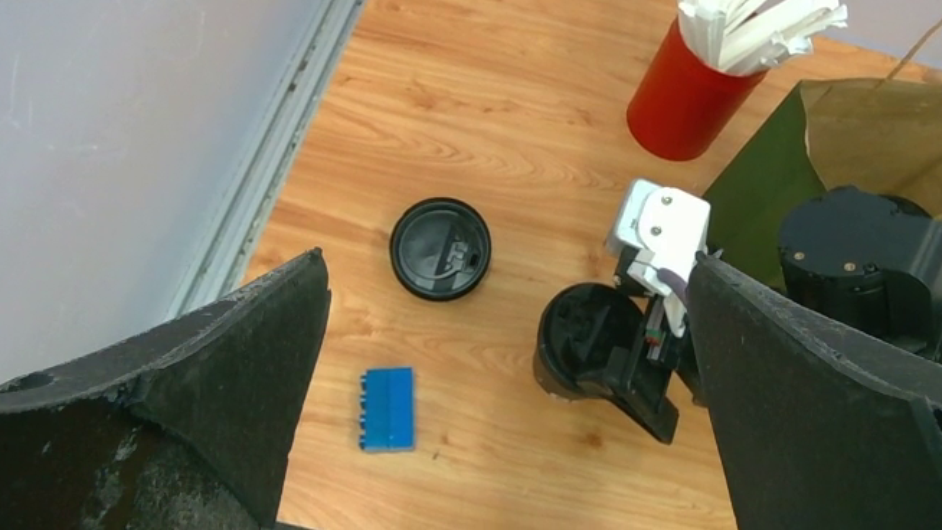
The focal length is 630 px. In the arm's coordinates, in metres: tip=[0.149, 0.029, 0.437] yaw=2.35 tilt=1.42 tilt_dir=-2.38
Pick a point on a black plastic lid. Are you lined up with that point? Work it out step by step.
Black plastic lid: at (441, 234)
Going straight down, the gripper lands at: (434, 470)
Error right in the image: about -0.010 m
Error up in the image: about 0.198 m
Image right, in the arm's axes = (cos(yaw), sin(yaw)) = (cos(2.35), sin(2.35)) = (-0.703, 0.711)
Image up, in the arm's axes = (-sin(yaw), cos(yaw)) = (-0.711, -0.703)
Move = error right * image right + error up * image up = -0.010 * (-0.703, 0.711) + 0.198 * (-0.711, -0.703) = (-0.134, -0.146) m
Goal = tip + move = (0.149, 0.029) + (-0.134, -0.146) = (0.015, -0.117) m
Length of the move = sqrt((-0.134)^2 + (-0.146)^2) = 0.198 m
Lined up (within 0.02 m)? 0.198 >= 0.02, so no
